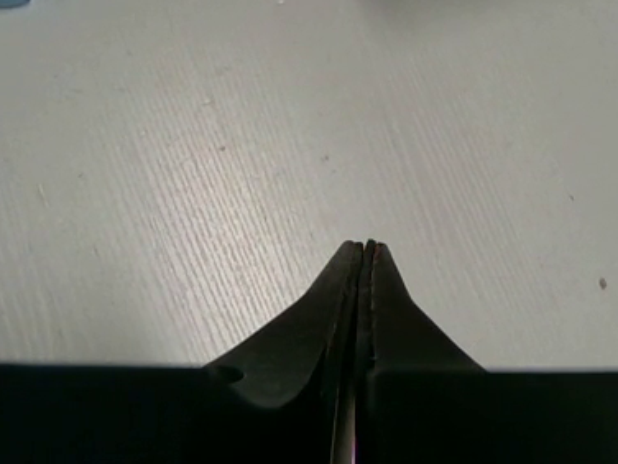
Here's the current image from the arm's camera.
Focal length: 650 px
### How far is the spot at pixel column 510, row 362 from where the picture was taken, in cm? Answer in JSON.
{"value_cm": 35.1}

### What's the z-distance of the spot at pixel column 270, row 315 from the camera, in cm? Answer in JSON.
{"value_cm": 32.2}

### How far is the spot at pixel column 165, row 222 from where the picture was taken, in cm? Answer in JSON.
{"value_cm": 31.5}

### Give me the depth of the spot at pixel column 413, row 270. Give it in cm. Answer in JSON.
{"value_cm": 34.5}

